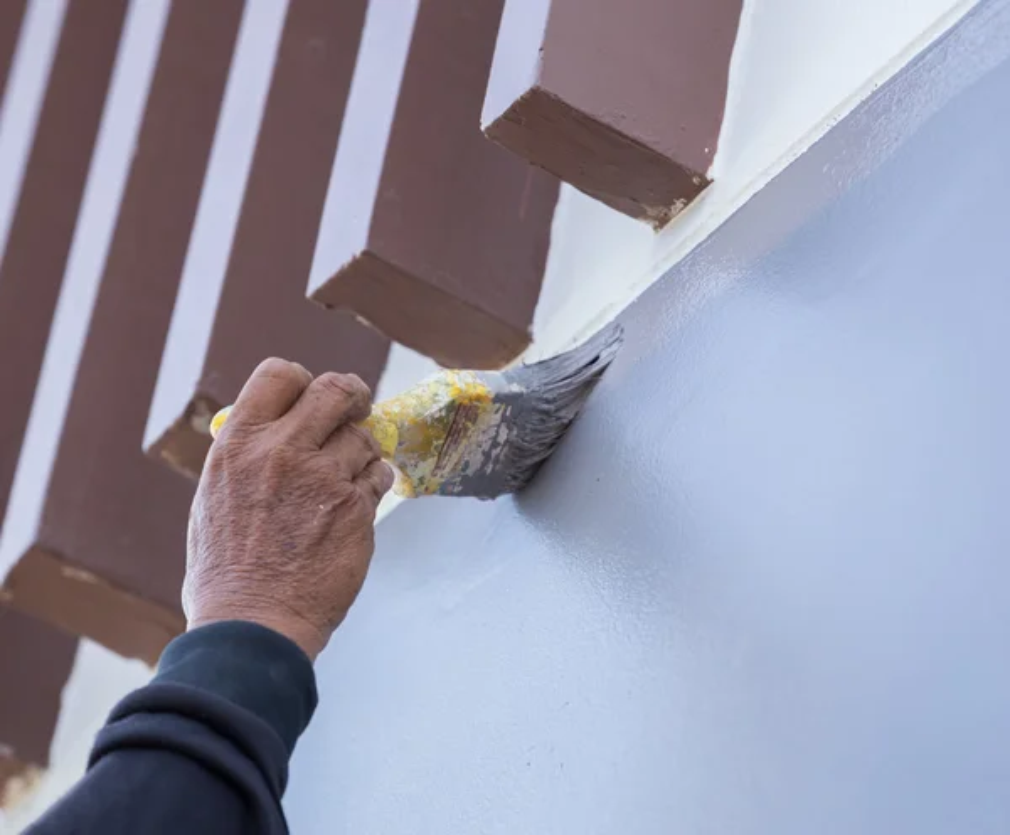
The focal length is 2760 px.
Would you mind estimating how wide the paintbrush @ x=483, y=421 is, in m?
0.056 m

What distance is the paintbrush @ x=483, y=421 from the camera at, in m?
1.197 m

